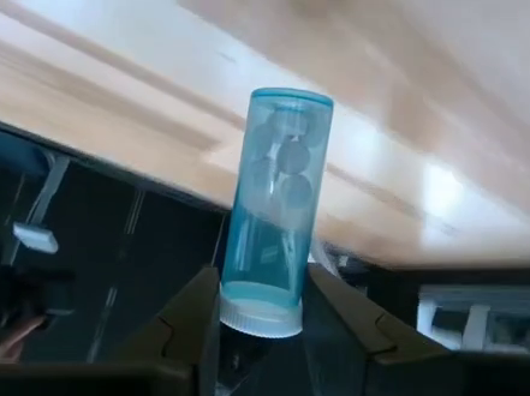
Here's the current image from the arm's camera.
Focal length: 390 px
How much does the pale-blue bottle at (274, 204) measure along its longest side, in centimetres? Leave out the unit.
6.5

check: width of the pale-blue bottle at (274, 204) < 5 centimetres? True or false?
true

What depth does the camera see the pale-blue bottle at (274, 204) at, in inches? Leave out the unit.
4.0

